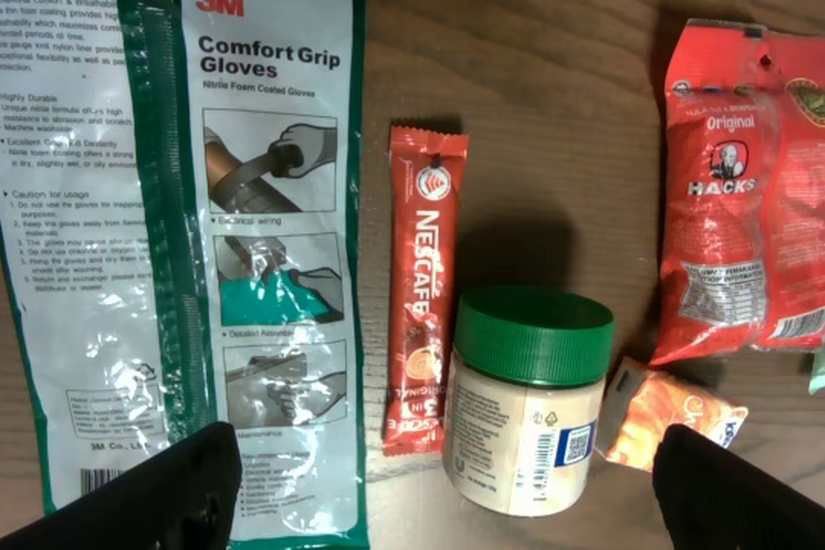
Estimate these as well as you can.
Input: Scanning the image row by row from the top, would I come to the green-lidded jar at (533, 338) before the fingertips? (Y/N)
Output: Y
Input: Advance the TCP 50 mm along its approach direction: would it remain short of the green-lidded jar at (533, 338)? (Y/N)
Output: Y
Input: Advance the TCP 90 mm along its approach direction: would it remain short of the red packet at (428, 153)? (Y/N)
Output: Y
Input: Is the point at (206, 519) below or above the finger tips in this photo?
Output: below
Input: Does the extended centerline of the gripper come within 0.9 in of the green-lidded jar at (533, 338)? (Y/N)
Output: N
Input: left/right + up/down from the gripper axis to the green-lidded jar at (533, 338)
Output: right by 34 mm, then down by 29 mm
